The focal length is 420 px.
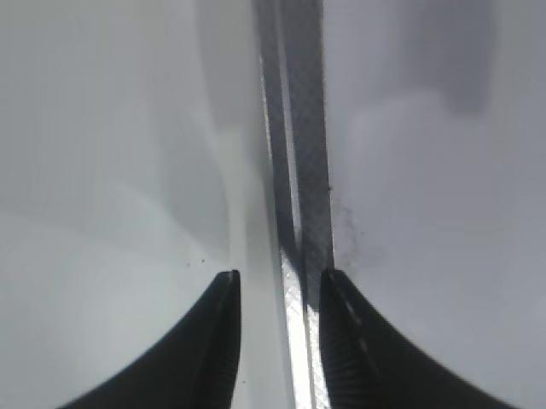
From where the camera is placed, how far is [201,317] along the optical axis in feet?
0.295

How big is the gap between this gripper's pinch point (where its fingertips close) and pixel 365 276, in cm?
6.7

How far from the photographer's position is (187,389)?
0.066m

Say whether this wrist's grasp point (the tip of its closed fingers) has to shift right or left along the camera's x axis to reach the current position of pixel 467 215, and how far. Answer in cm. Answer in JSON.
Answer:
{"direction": "right", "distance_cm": 7.3}

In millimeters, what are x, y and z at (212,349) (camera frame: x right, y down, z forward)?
(-11, 30, 80)

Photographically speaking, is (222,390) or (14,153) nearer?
(222,390)

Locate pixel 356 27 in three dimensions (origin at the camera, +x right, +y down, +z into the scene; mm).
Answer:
(29, -57, 148)

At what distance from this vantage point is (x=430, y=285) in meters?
0.178

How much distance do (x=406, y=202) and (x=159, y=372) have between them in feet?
0.396

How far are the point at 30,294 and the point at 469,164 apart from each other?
0.192 m

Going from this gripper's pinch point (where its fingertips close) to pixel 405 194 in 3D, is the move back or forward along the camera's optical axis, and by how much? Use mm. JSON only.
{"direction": "forward", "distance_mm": 44}

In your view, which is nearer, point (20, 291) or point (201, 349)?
point (201, 349)

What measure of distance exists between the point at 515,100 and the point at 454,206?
4.4 centimetres

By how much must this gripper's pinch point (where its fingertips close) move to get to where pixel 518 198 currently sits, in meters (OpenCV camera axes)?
(0.092, -0.032, 0.043)

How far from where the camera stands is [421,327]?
0.608 ft

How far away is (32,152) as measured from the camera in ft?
0.539

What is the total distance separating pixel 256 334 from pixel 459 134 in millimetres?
119

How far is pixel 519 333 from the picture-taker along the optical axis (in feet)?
0.604

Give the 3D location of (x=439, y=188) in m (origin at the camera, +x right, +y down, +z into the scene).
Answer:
(0.064, -0.001, 0.163)

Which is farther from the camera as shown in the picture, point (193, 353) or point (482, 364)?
point (482, 364)

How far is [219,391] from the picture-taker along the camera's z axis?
0.091 meters

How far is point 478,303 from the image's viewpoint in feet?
0.592

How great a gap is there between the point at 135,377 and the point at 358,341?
0.041 metres

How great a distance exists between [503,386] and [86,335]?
191 mm

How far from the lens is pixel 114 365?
19.2 centimetres
